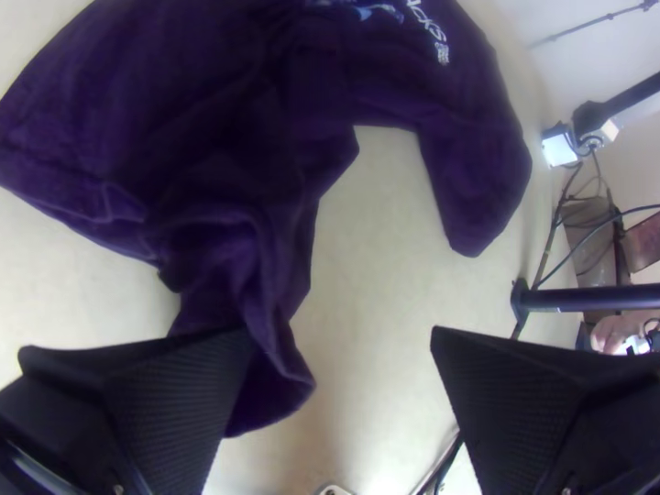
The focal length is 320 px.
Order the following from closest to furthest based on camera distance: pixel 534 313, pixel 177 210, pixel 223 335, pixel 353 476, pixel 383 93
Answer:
pixel 223 335 < pixel 177 210 < pixel 353 476 < pixel 383 93 < pixel 534 313

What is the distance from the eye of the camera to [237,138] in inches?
5.96

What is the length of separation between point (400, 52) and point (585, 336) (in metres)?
0.660

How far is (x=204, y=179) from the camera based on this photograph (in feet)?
0.430

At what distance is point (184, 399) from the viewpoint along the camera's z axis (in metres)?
0.065

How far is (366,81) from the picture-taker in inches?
9.25

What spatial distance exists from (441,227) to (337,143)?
0.420 feet

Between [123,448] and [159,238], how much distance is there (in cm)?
10.4

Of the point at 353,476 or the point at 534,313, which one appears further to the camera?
the point at 534,313

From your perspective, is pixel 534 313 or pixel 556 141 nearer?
pixel 534 313

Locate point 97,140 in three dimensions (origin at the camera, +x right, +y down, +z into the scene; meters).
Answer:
(-0.129, -0.059, 0.133)

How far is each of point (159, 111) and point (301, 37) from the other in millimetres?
126

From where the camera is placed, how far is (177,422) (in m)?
0.061

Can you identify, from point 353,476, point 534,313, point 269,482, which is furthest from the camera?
point 534,313

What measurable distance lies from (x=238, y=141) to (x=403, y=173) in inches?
5.98

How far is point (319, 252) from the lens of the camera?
0.681 ft

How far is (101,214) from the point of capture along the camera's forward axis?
130mm

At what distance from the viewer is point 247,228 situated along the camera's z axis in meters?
0.122

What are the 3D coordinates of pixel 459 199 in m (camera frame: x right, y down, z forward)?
(0.111, -0.042, 0.253)

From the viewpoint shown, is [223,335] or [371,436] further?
[371,436]

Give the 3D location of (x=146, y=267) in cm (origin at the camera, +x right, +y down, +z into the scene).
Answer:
(-10.0, 1.0, 15.2)

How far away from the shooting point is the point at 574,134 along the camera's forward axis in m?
0.402

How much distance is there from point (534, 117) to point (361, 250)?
1.655 feet
